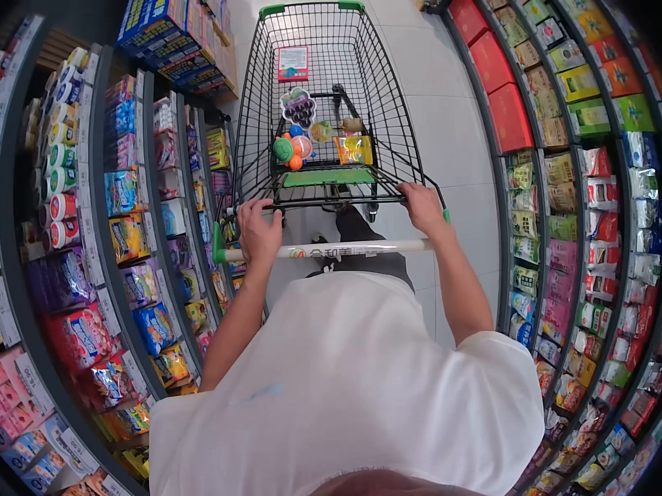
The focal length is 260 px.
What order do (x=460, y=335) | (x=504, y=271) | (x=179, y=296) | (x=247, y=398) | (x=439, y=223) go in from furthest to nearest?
(x=504, y=271), (x=179, y=296), (x=439, y=223), (x=460, y=335), (x=247, y=398)

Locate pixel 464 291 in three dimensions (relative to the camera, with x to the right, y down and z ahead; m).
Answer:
(0.239, 0.075, 0.404)

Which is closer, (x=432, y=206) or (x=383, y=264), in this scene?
(x=432, y=206)

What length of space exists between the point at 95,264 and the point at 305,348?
0.45m

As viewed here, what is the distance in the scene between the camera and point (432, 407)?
0.572ft

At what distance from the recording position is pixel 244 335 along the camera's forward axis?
0.39 meters

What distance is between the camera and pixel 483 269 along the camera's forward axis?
52.51 inches

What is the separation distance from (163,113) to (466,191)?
57.56 inches

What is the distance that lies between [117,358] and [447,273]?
69.0 cm

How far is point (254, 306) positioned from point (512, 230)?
58.50 inches

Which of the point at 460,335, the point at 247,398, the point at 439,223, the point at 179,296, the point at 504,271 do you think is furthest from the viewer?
the point at 504,271

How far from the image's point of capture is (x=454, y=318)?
406mm

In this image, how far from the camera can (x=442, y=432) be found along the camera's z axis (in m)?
0.15

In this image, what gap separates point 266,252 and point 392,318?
0.819 feet

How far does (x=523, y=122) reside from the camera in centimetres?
93.1

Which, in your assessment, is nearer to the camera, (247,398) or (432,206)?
(247,398)

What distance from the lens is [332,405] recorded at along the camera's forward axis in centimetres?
18.4

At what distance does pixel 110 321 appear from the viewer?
353 millimetres

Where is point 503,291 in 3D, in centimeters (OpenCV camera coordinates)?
(112.4, 26.7, 135.9)

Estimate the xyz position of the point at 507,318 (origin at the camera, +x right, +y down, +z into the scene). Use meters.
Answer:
(1.162, 0.443, 1.325)

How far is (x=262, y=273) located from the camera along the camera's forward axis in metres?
0.44

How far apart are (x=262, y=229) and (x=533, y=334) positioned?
157.0cm

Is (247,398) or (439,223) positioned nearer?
(247,398)
